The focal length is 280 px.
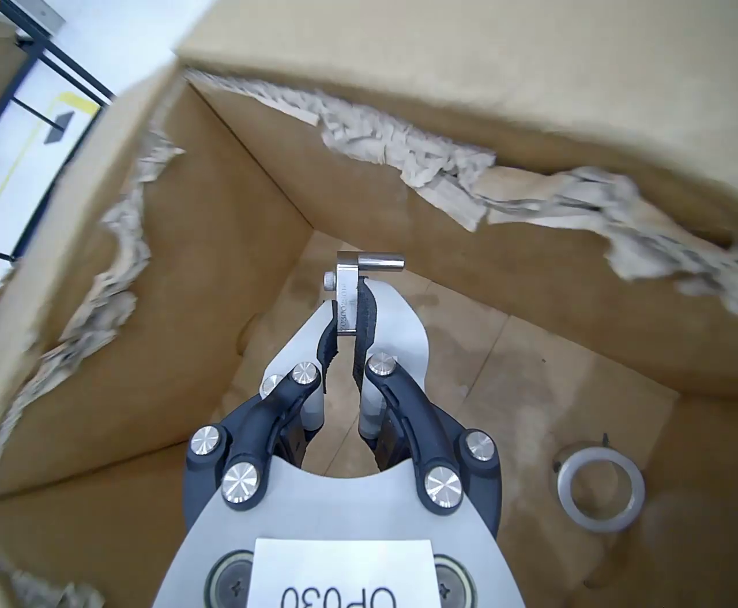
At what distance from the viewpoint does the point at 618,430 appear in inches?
21.94
